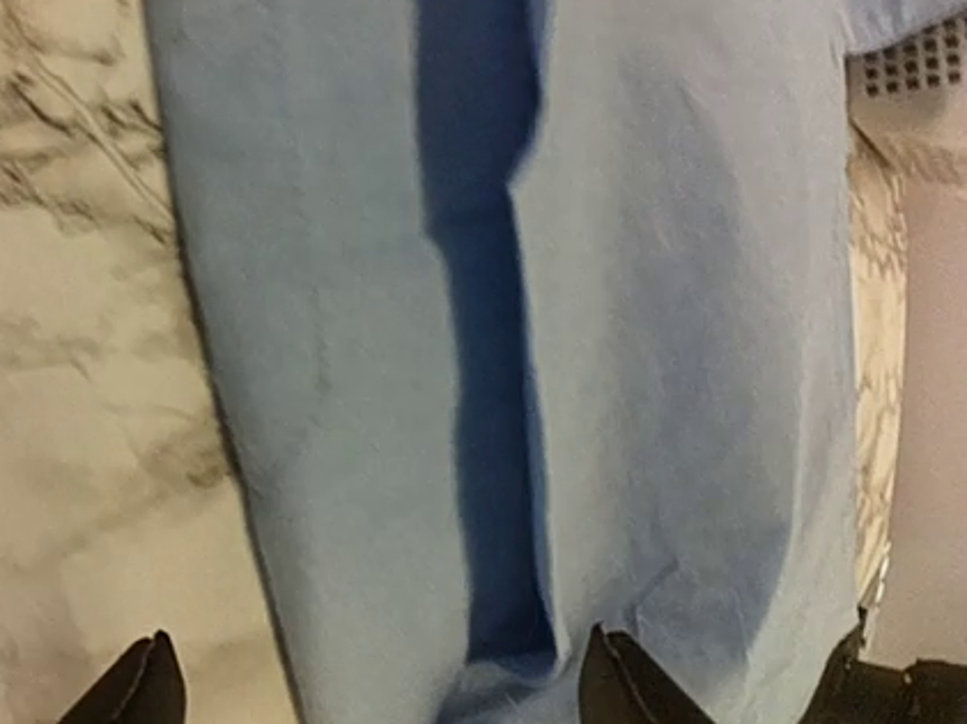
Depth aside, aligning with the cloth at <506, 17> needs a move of 0.029 m right and 0.070 m up.
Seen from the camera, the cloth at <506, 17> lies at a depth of 0.169 m.
